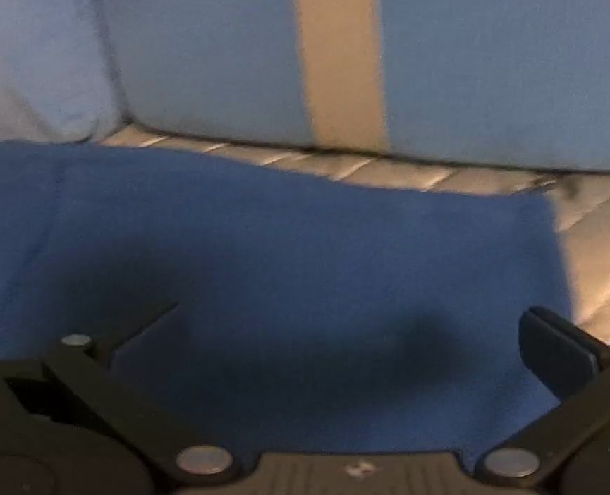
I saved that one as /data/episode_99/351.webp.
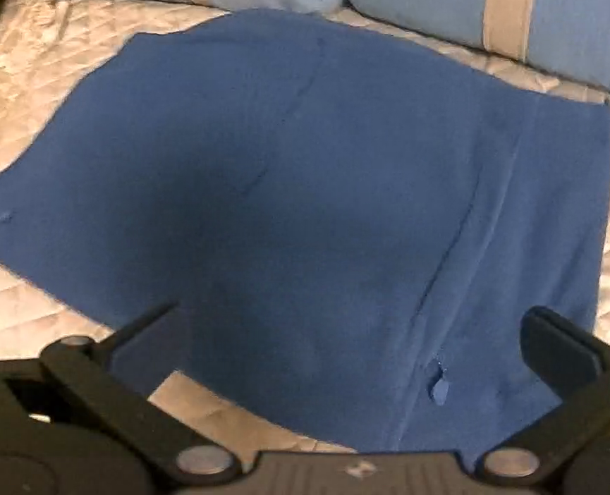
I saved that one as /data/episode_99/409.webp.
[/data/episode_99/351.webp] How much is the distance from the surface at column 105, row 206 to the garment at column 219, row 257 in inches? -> My estimate is 3.1 inches.
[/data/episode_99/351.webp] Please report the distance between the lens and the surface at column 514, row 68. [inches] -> Estimated at 9.8 inches.
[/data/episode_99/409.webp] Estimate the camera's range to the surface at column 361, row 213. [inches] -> That's 16.6 inches.
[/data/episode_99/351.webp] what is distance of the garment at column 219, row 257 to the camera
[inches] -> The garment at column 219, row 257 sits about 9.6 inches away.
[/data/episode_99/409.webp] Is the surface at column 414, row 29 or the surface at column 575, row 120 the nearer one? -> The surface at column 575, row 120, it seems.
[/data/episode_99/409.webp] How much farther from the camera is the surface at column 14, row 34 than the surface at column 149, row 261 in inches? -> Roughly 10.9 inches farther from the camera.
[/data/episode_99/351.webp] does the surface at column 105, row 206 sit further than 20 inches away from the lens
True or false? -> False
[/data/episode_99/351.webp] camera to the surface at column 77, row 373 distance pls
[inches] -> Approximately 3.2 inches.
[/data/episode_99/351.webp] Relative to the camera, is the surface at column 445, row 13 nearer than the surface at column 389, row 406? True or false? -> False
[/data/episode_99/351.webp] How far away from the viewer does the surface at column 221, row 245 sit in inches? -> Somewhere near 9.8 inches.
